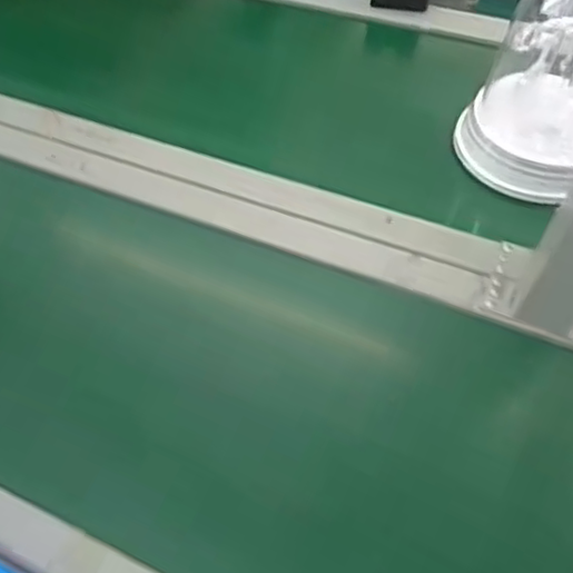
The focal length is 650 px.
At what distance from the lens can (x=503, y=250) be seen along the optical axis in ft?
1.990

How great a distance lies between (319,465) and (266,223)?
0.319 metres

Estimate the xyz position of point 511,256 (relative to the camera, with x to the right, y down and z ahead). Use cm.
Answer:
(19.1, -2.5, 60.2)

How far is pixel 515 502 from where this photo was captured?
0.768 meters

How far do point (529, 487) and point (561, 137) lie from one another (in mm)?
388

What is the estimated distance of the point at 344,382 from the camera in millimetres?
806

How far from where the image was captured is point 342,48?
104.1 centimetres

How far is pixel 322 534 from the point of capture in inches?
30.91

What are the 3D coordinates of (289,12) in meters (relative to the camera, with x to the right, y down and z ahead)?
(-0.003, -0.425, 1.031)

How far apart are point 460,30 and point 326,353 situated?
0.439m

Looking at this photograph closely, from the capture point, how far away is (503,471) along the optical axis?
78.1 centimetres

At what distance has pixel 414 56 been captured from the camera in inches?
38.49

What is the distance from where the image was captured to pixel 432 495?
0.792m

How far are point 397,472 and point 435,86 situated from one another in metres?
0.575

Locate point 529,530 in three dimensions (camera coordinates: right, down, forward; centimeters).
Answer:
(26.0, 27.1, 75.2)

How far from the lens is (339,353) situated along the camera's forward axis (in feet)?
2.631
